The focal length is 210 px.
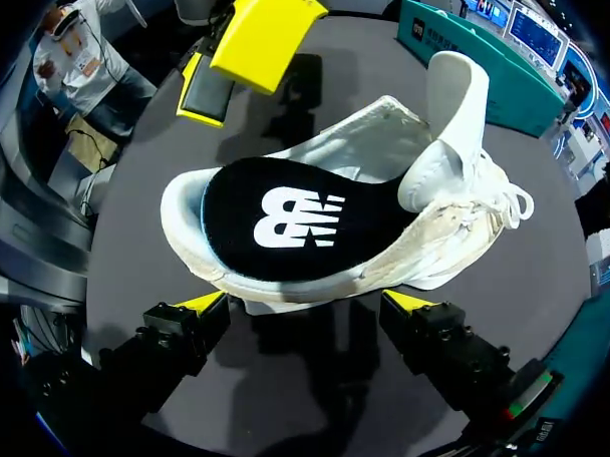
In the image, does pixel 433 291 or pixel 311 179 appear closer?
pixel 311 179

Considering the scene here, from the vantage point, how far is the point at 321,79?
0.909ft

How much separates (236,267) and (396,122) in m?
0.104

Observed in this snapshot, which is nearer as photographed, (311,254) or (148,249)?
(311,254)

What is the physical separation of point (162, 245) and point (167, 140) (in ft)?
0.553

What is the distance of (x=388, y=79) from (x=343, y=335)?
37.6 centimetres

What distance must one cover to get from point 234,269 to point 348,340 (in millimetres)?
125

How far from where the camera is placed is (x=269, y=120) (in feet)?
0.806

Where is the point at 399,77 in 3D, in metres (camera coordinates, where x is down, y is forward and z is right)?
(-0.266, 0.279, 0.170)

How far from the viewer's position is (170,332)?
60 mm

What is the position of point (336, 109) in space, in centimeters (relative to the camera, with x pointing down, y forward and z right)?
(-15.6, 24.7, 4.2)

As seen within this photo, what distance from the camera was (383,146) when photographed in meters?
0.112

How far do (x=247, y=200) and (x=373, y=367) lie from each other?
0.164 m

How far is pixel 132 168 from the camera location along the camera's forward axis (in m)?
0.239

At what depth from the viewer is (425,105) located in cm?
25.0

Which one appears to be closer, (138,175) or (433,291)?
(433,291)

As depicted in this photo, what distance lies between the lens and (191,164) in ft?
0.751

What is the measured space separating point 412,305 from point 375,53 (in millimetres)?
479

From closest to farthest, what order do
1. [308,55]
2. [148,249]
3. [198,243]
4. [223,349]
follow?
[198,243] → [223,349] → [148,249] → [308,55]

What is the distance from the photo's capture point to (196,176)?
0.267ft

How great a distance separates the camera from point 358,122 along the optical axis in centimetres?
9.7

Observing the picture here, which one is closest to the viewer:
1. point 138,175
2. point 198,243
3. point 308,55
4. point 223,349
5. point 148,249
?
point 198,243

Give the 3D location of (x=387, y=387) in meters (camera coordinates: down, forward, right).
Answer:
(0.140, 0.136, 0.072)
